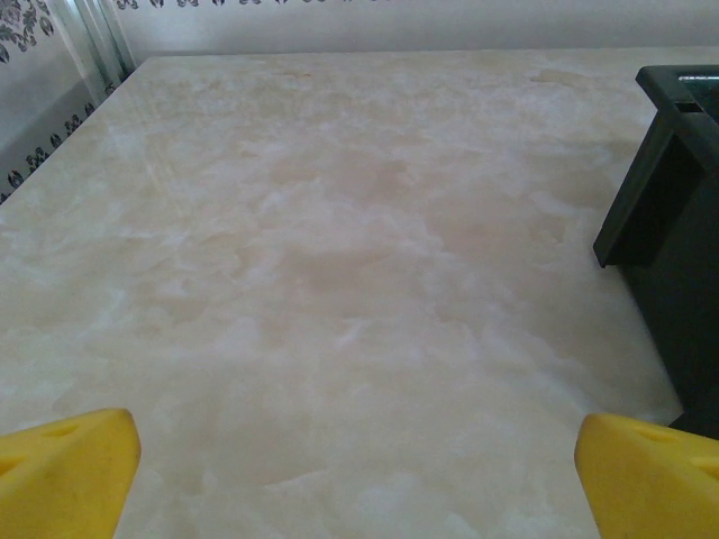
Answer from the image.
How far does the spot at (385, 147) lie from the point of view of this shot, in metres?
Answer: Depth: 0.289 metres.
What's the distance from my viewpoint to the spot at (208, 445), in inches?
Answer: 6.4 inches, roughly.
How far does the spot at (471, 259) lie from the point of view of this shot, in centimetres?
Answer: I'd say 21.6 centimetres.
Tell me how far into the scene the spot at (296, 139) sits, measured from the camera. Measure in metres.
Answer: 0.302 metres, roughly.
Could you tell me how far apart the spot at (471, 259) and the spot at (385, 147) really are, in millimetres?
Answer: I'd say 111 millimetres.
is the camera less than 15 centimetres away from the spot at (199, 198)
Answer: no
